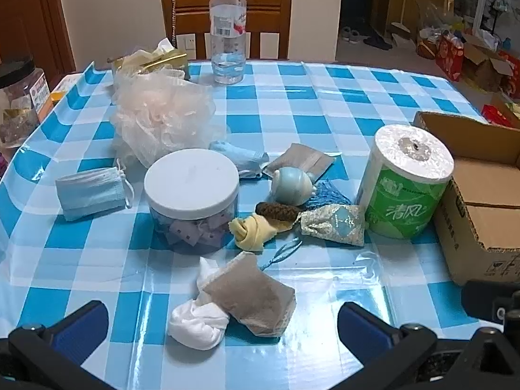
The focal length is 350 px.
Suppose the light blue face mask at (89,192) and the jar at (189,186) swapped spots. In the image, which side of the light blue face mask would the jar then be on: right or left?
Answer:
left
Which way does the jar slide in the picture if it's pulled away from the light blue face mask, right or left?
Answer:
right
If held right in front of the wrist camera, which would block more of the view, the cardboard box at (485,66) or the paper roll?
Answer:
the cardboard box
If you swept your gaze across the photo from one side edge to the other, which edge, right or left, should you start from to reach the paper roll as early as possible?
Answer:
right
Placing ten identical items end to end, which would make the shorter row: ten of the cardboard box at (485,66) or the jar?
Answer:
the jar
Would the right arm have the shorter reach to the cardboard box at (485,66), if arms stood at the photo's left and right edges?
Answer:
yes
